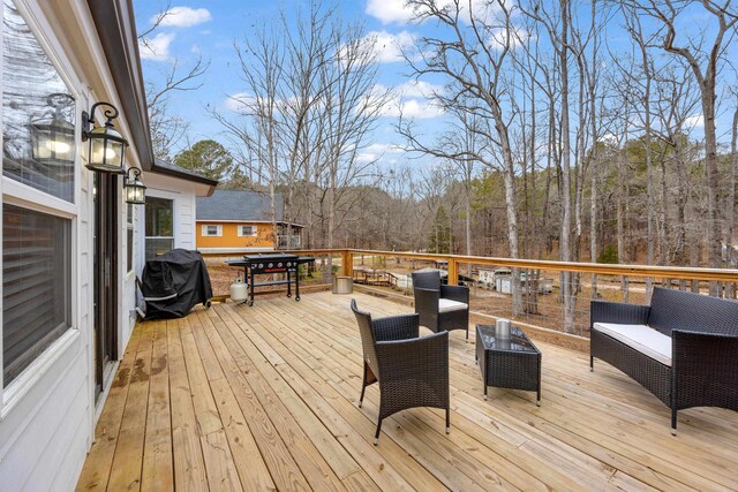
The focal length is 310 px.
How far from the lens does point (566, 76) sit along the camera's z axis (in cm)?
810

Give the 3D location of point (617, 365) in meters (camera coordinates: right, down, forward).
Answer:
(2.00, 0.96, 2.52)

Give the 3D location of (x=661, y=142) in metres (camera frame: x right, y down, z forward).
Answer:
(9.32, -3.31, 9.98)

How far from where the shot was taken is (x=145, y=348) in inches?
140

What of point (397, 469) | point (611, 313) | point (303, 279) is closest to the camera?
point (397, 469)

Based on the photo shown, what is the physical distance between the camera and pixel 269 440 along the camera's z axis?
1.95 metres

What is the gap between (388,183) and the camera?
18.4 meters

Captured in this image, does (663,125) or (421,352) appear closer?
(421,352)

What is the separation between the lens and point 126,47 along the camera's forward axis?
1805 mm

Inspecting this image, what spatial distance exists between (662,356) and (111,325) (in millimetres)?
4616

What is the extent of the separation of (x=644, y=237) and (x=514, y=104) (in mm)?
6337

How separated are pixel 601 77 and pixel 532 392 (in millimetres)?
10294

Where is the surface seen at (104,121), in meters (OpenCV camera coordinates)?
(-2.18, -1.03, 2.58)

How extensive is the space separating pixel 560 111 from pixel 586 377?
30.5 feet

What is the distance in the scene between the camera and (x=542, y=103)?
10.2 m

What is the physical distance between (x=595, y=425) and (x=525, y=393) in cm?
50

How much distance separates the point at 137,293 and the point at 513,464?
5.18 meters

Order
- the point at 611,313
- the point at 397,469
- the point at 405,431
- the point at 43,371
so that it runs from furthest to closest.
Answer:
1. the point at 611,313
2. the point at 405,431
3. the point at 397,469
4. the point at 43,371

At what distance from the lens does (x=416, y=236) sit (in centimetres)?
2220

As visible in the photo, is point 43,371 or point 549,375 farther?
point 549,375

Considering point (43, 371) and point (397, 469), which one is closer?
point (43, 371)

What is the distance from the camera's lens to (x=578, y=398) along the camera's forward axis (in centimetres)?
245

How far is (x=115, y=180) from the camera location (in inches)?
128
